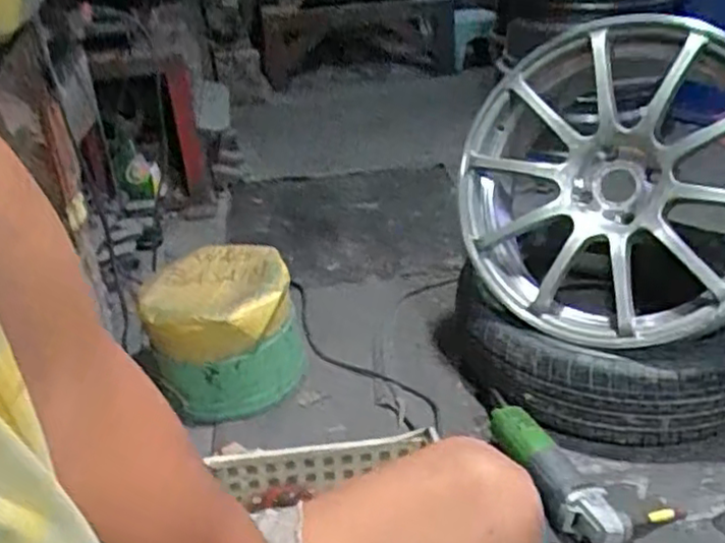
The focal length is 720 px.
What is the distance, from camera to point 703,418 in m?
1.036

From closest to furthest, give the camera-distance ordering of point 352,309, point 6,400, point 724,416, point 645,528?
point 6,400, point 645,528, point 724,416, point 352,309

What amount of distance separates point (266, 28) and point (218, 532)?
8.453ft

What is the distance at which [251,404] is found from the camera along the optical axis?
1.176 m

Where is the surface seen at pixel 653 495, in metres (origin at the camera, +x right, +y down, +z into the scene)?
(0.399, 0.308, 0.988)

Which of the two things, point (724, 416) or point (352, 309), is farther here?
point (352, 309)

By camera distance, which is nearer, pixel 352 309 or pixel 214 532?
pixel 214 532

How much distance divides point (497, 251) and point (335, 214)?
75.0cm

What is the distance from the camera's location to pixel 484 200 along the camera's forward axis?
1.079 meters

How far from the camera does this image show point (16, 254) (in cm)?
23.9

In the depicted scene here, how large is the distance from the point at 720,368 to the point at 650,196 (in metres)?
0.266

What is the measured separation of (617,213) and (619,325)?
0.179m

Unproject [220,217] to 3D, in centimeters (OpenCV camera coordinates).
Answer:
(-37.6, -14.4, 190.7)

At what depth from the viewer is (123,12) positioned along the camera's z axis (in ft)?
4.801

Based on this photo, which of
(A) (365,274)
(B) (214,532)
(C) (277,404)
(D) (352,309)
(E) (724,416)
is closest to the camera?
(B) (214,532)

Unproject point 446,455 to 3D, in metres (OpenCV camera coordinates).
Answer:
(0.058, 0.127, 0.496)

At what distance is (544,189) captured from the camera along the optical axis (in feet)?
3.812

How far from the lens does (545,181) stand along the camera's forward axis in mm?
1136

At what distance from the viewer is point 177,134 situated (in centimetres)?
176.3

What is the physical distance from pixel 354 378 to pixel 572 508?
43.9 cm

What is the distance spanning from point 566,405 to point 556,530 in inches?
7.76

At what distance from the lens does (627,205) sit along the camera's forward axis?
3.561ft

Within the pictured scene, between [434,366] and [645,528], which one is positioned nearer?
[645,528]
